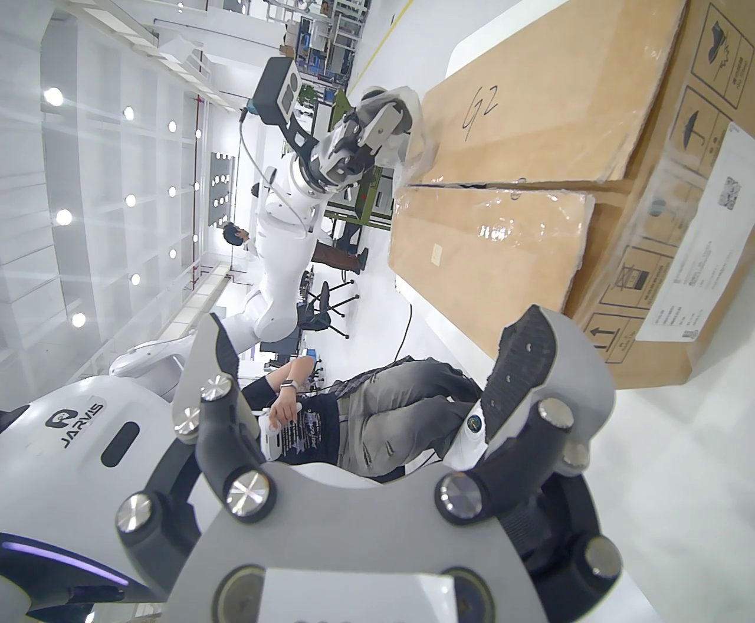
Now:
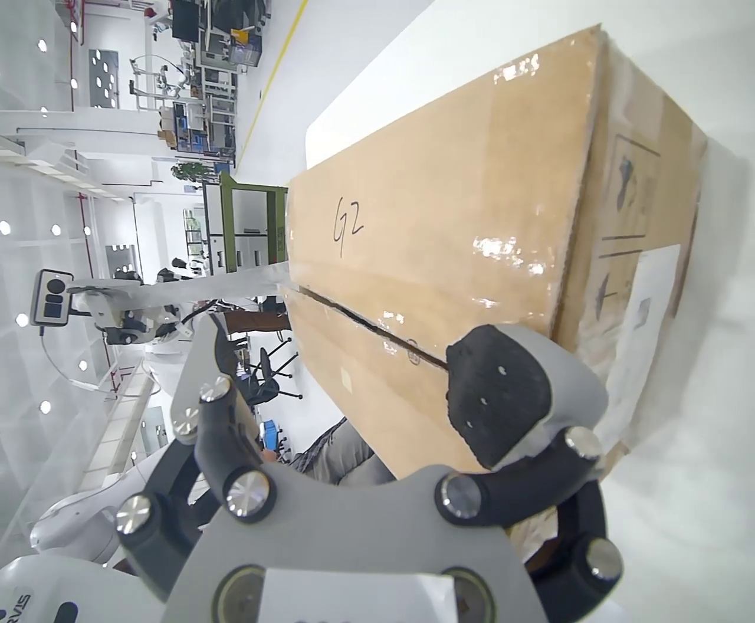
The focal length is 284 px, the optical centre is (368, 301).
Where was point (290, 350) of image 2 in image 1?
[350, 291]
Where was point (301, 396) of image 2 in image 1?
[347, 336]
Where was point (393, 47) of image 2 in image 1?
out of view
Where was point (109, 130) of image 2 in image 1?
[235, 37]
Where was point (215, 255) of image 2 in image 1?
hidden
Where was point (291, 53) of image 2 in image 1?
out of view
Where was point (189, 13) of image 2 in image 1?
out of view
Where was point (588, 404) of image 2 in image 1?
moved
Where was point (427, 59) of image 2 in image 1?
out of view
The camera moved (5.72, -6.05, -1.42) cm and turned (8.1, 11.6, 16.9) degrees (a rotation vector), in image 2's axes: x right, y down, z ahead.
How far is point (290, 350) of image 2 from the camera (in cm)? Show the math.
In image 1: (350, 291)
Lens distortion: small
Without the rotation = (350, 291) rotated by (-8.1, -11.6, -16.9) degrees = (295, 346)
Shift in x = 295 - 290 = 5 px, too small to triangulate
Depth ≈ 373.4 cm
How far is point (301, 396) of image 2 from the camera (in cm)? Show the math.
In image 1: (347, 336)
Lens distortion: small
Without the rotation = (347, 336) rotated by (-8.1, -11.6, -16.9) degrees = (305, 393)
Shift in x = 305 - 301 = 4 px, too small to triangulate
Depth ≈ 343.4 cm
